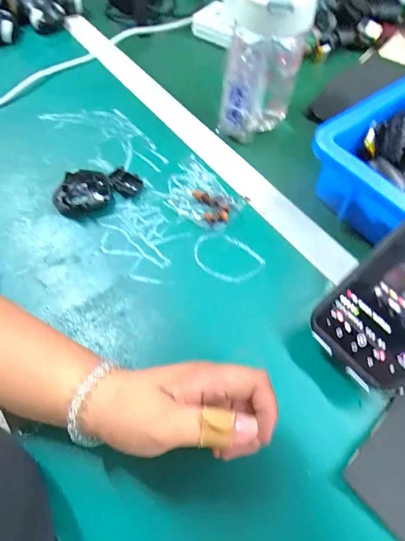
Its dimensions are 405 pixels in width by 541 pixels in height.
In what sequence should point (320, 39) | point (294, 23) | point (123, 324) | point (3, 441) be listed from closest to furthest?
point (3, 441), point (123, 324), point (294, 23), point (320, 39)

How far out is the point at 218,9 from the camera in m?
0.561

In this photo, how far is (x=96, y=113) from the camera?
0.454m

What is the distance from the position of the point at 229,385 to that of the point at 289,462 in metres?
0.094

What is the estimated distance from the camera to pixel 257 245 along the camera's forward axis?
357 mm

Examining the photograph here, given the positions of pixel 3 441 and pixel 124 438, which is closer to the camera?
pixel 124 438

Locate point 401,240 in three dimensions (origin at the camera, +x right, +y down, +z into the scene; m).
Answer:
(0.151, -0.023, 0.265)

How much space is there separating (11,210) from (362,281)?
14.33 inches

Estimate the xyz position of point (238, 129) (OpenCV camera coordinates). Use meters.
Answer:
(0.046, -0.179, 0.442)

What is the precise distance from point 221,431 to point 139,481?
10.7 cm

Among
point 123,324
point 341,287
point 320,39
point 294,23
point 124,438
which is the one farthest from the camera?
point 320,39

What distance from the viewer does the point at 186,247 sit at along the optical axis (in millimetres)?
356

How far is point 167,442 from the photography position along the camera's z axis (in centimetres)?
20.0

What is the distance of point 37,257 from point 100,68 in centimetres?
32.6

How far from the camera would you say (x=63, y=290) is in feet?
1.094

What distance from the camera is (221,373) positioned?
0.730ft

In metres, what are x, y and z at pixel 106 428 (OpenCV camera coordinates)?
(-0.059, 0.096, 0.213)

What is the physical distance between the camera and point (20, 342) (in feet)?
0.839

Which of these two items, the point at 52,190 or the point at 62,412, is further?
the point at 52,190

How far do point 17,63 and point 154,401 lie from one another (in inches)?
21.52

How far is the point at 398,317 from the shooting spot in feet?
0.863

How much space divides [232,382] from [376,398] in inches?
5.78

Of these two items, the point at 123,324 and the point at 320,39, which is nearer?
the point at 123,324
